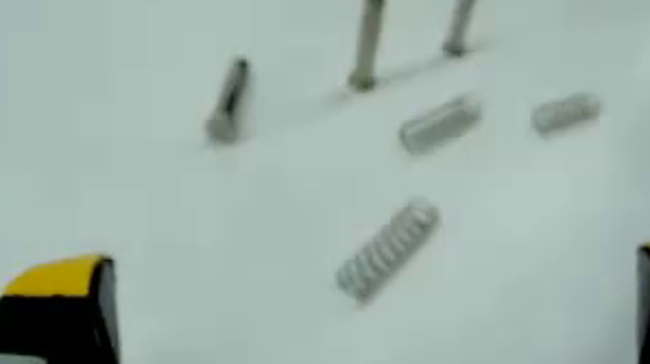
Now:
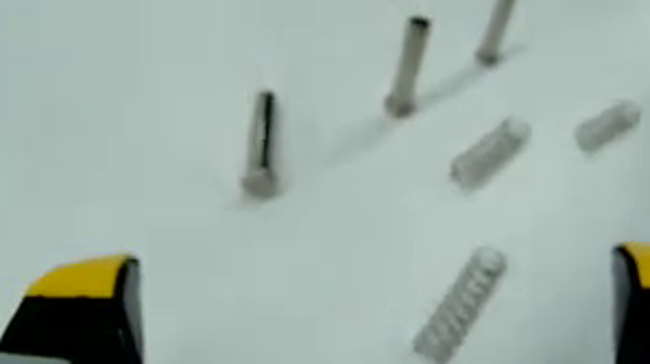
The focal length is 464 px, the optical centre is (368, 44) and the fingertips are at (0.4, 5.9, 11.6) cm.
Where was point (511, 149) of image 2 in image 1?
[463, 123]
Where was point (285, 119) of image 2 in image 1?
[255, 85]
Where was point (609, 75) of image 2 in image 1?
[577, 72]
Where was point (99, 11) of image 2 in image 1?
out of view
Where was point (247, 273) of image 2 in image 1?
[199, 204]
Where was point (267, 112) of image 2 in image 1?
[239, 75]
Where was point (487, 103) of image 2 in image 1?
[447, 85]
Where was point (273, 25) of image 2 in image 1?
[258, 12]
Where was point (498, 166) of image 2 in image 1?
[448, 138]
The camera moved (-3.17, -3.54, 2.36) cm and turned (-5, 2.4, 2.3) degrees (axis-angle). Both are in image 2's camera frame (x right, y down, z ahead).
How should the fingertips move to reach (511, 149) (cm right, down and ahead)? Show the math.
Same point in image 1: (463, 123)
Lens distortion: small
Without the rotation = (463, 123) rotated by (5, -2.4, -2.3) degrees = (444, 78)
Shift in y = 78 - 149 = -71 px
Pixels from centre = 78 - 44 = 34 px
Depth = (focal length × move down - pixels from centre × move ahead) / shift = (464 × (-3.54) - 34 × 2.36) / (-71) = (-1642.56 - 80.24) / (-71) = -1722.8 / (-71) = 24.3 cm
Right of the camera ≈ 7.9 cm
Down from the camera ≈ 5.8 cm
From the fingertips = (right, down, depth) - fingertips = (7.9, 5.8, 24.3) - (0.4, 5.9, 11.6) = (7.5, -0.1, 12.7) cm
If I closed now, would that point be between the fingertips? no
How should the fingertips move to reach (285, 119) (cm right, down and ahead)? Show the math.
Same point in image 1: (255, 85)
Lens distortion: small
Without the rotation = (255, 85) rotated by (5, -2.4, -2.3) degrees = (236, 50)
Shift in y = 50 - 119 = -69 px
Pixels from centre = 50 - 44 = 6 px
Depth = (focal length × move down - pixels from centre × move ahead) / shift = (464 × (-3.54) - 6 × 2.36) / (-69) = (-1642.56 - 14.16) / (-69) = -1656.72 / (-69) = 24.0 cm
Right of the camera = (x - centre x) × depth / focal length = (285 - 368) × 24.0 / 464 = -4.3 cm
Down from the camera = (y - centre y) × depth / focal length = (119 - 44) × 24.0 / 464 = 3.9 cm
From the fingertips = (right, down, depth) - fingertips = (-4.3, 3.9, 24.0) - (0.4, 5.9, 11.6) = (-4.7, -2.0, 12.4) cm
If I closed now, would that point be between the fingertips? no
